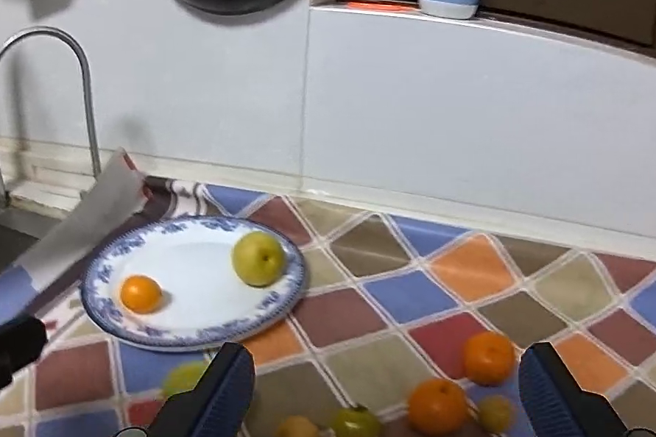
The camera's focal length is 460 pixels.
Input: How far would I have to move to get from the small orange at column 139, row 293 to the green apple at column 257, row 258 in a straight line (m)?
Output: About 0.110 metres apart.
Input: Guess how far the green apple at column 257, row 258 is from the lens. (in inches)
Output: I'd say 15.4 inches.
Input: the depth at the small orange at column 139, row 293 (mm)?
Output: It's 340 millimetres away.
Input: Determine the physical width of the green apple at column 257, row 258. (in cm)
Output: Approximately 4.9 centimetres.
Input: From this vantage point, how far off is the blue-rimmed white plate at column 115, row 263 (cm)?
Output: About 39.8 centimetres from the camera.
